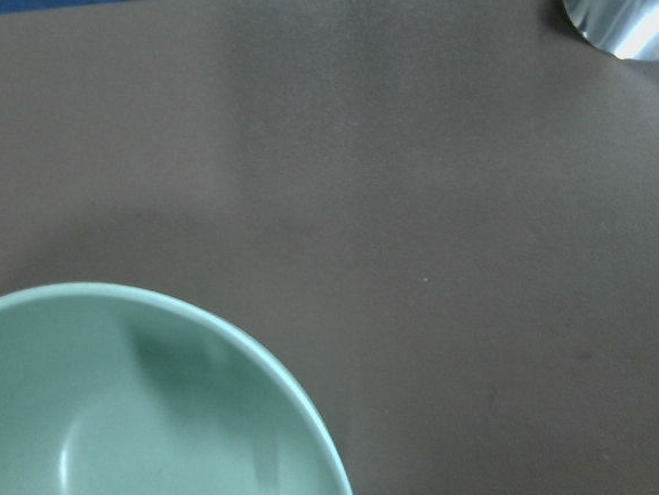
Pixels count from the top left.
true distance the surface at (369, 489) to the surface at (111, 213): 13.1 cm
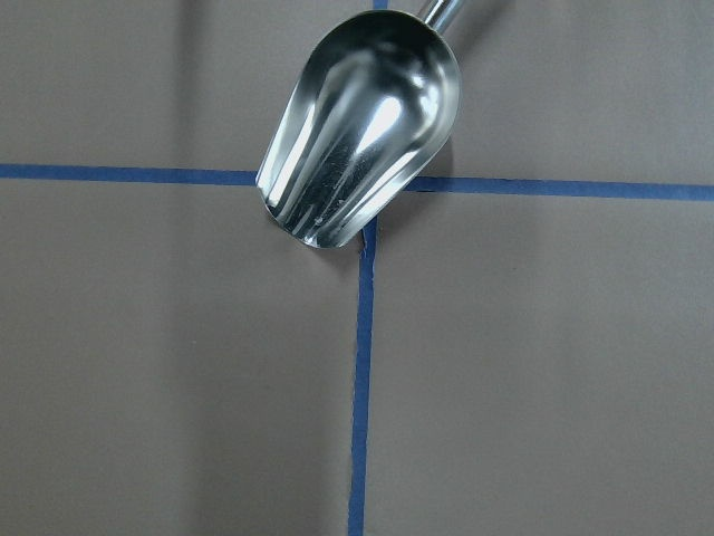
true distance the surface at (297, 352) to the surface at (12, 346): 19.5 cm
